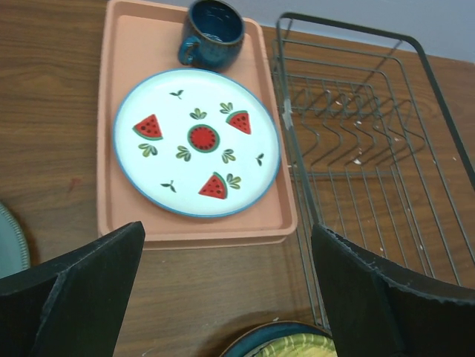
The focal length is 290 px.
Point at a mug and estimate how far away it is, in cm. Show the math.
Pixel: (213, 26)
Edge pixels: (182, 29), (243, 40)
Size in the image = sqrt((243 - 182)^2 + (40 - 29)^2) = 62 px
True size ≈ 8.1 cm
Distance = focal length * true size / size in the image = 290 * 8.1 / 62 = 37.9 cm
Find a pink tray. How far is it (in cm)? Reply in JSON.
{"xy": [142, 30], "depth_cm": 41.0}
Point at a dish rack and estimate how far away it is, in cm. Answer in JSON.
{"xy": [381, 170], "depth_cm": 48.7}
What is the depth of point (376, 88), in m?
0.556
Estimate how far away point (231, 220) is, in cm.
35.3
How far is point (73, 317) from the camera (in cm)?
8.5
